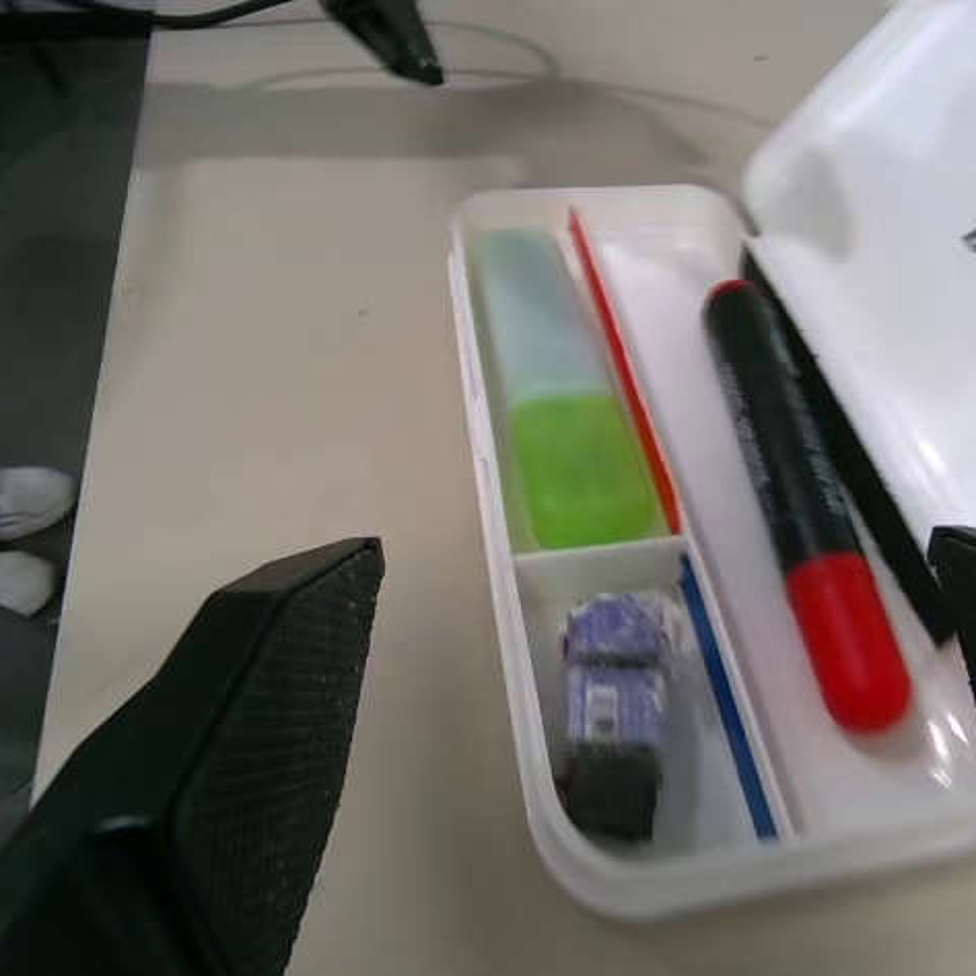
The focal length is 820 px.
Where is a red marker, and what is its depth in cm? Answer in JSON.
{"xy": [855, 653], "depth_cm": 15.6}
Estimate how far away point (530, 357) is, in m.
0.215
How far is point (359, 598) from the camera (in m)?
0.093
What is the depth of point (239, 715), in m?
0.063
